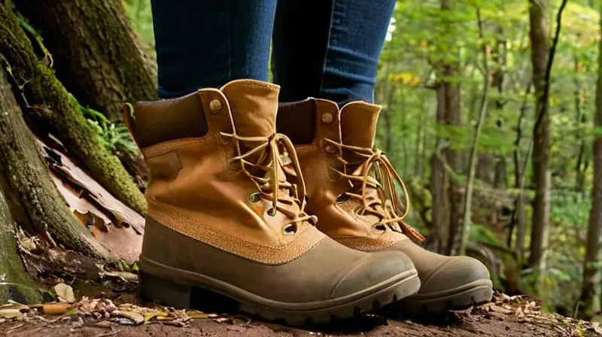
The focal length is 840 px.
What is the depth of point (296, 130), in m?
0.97
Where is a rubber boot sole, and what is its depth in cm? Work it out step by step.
Location: (266, 306)
Opposite edges: (138, 290), (415, 292)
Size in pixels = sqrt((415 - 138)**2 + (292 - 290)**2) = 277 px
Real size ~ 28.1 cm
Depth = focal length * real size / size in pixels = 840 * 28.1 / 277 = 85.2 cm
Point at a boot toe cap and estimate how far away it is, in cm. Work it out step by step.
Location: (372, 272)
Opposite edges: (332, 289), (408, 257)
Size in pixels = sqrt((408 - 332)**2 + (289 - 257)**2) = 82 px
Real size ~ 8.2 cm
Depth = focal length * real size / size in pixels = 840 * 8.2 / 82 = 84.0 cm
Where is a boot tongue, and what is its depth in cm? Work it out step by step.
Location: (253, 112)
Opposite edges: (244, 80), (280, 180)
Size in pixels = sqrt((280 - 244)**2 + (180 - 80)**2) = 106 px
Real size ~ 11.1 cm
Depth = focal length * real size / size in pixels = 840 * 11.1 / 106 = 88.0 cm
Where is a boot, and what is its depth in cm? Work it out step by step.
Location: (244, 216)
Opposite edges: (126, 105), (350, 315)
Size in pixels = sqrt((350 - 126)**2 + (315 - 105)**2) = 307 px
Real size ~ 32.0 cm
Depth = focal length * real size / size in pixels = 840 * 32.0 / 307 = 87.6 cm
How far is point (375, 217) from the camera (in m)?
0.97
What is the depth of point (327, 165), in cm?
96.8
